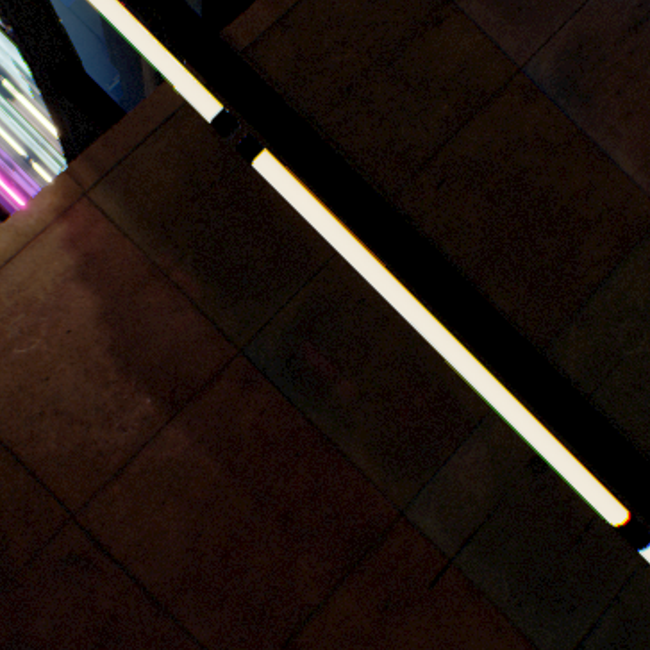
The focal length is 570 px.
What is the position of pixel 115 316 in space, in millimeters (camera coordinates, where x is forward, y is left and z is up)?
(3608, 1400, 53)

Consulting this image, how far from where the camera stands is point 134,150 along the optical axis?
3752 millimetres

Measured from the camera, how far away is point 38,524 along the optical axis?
11.0 feet

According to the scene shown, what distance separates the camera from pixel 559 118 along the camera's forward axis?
4594 millimetres

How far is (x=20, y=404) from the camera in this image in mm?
3403

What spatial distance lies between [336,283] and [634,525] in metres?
2.20

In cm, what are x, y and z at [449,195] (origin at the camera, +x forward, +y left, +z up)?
(430, -86, 94)

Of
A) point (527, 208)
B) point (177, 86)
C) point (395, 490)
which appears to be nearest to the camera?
point (177, 86)

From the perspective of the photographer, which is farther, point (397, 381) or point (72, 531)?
point (397, 381)

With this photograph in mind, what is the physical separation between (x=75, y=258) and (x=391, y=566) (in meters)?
2.93

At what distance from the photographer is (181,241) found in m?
3.77

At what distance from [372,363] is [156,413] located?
1.50m

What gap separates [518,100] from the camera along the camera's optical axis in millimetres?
4525

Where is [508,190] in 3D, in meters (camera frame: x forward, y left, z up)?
(4.42, -1.30, 0.99)

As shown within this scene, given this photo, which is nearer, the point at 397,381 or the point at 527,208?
the point at 397,381

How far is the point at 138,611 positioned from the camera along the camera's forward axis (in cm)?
347

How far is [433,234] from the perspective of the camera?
424cm

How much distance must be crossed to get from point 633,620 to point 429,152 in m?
3.54

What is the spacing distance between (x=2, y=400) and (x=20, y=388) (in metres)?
0.13

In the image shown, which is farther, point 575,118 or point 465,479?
point 575,118

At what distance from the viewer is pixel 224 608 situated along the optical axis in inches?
142

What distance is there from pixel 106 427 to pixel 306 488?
4.50 ft

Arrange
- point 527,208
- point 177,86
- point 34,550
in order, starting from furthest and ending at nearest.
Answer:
point 527,208 → point 34,550 → point 177,86
